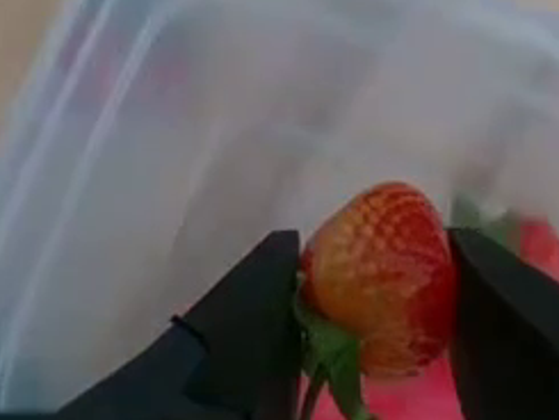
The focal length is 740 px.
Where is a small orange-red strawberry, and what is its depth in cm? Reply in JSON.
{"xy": [379, 275], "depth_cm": 9.1}
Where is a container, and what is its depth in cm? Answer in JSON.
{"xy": [279, 65], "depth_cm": 21.5}
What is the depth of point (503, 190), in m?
0.212
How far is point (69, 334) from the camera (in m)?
0.202
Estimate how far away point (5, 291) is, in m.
0.203
